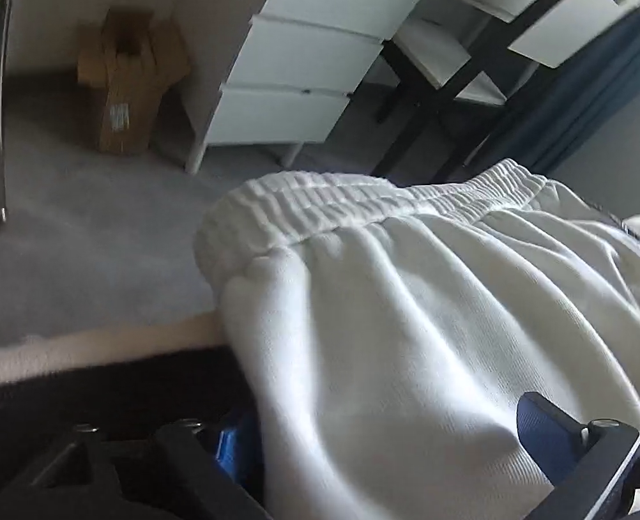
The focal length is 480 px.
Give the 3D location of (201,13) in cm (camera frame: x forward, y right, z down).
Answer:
(105.5, -31.6, -60.6)

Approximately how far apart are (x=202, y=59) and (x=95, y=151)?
35.1 cm

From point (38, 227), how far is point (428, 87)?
3.317ft

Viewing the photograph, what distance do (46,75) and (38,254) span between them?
0.60m

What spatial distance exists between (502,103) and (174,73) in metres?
0.97

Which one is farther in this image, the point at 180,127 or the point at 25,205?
the point at 180,127

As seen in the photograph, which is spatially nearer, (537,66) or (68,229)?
(68,229)

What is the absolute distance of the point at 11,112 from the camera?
3.462 ft

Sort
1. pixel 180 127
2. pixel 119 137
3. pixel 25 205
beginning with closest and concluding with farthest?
1. pixel 25 205
2. pixel 119 137
3. pixel 180 127

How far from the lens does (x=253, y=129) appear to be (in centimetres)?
117.4

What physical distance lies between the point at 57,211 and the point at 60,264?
0.14 meters

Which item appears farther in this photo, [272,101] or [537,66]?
[537,66]

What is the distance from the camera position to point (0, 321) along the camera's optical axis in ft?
2.53

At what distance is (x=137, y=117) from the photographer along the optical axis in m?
1.08

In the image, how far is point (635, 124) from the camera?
144.0cm

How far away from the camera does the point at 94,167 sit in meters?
1.08

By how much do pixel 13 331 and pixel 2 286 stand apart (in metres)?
0.10

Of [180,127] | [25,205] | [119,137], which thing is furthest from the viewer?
[180,127]

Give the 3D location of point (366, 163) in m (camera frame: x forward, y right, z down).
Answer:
(1.590, 0.153, -0.327)

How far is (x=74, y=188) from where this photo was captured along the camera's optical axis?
1.02m

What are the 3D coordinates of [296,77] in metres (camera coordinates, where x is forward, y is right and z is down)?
(1.078, -0.068, -0.430)

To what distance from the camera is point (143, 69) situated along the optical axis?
1016 mm

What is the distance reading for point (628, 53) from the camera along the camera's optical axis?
4.331ft
